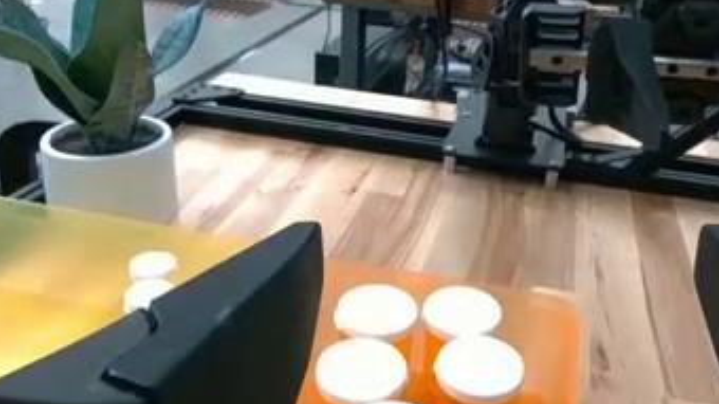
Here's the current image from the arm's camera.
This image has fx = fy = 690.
sensor-to-point at (113, 276) distance (cm) = 50.2
the point at (263, 41) observed depth (cm) = 364.2
less depth (the point at (261, 62) vs the point at (635, 227)) = point at (635, 227)
real distance the point at (263, 41) to the point at (407, 284) (cm) = 338.0
the point at (407, 284) camera distance (cm) = 42.6
